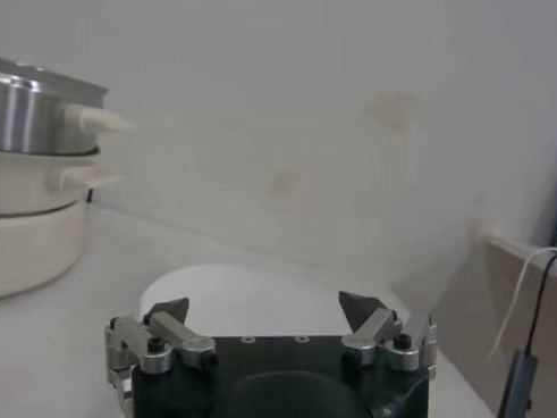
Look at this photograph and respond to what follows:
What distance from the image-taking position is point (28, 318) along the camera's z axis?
0.334 m

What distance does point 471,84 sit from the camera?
696 millimetres

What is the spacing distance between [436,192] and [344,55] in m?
0.306

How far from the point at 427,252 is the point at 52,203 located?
0.653 meters

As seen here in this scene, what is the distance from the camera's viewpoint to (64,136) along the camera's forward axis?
344 millimetres

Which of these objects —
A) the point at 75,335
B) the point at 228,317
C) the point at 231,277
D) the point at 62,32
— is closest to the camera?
the point at 75,335

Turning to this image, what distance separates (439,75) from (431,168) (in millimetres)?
165

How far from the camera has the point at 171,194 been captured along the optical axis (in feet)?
2.336

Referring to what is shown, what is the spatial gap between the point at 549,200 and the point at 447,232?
0.194 metres

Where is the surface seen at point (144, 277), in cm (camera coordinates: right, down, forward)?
(-17.8, 9.1, 48.3)

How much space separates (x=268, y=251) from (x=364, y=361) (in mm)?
586

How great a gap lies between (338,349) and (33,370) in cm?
25.8

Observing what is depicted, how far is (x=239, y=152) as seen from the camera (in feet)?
2.307

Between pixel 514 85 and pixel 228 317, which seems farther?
pixel 514 85

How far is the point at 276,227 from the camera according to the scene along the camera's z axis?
0.730 metres

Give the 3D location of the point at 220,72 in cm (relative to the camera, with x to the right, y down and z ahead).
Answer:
(-10.6, -24.8, 67.7)

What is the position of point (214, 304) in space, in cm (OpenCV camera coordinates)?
(-7.8, 11.8, 45.2)

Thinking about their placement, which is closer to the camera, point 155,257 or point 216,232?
point 155,257

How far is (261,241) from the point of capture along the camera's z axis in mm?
733

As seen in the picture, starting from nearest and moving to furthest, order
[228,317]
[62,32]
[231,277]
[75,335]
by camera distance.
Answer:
[75,335] < [228,317] < [231,277] < [62,32]

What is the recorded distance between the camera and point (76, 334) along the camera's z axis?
334 mm

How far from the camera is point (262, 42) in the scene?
2.201 ft
